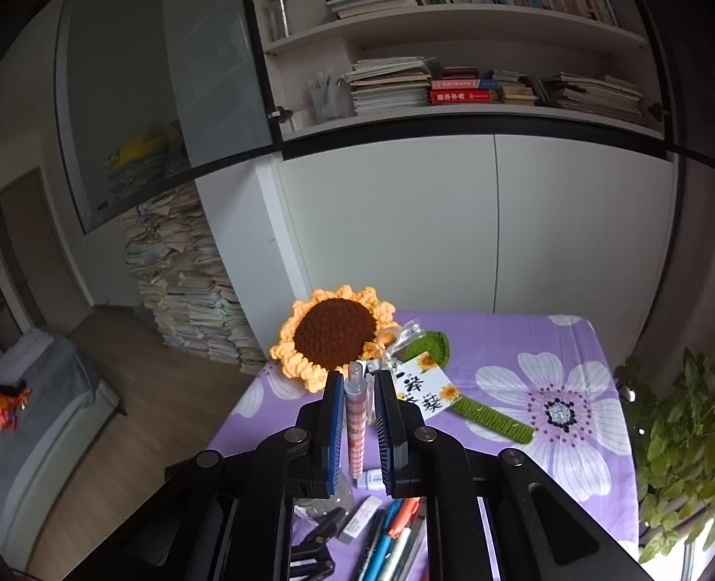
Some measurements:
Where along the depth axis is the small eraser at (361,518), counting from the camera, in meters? 0.235m
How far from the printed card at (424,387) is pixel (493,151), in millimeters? 493mm
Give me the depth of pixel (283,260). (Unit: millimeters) 757mm
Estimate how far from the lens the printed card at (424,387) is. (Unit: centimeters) 35.5cm
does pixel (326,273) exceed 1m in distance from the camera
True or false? false
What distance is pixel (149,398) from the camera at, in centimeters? 113.9cm
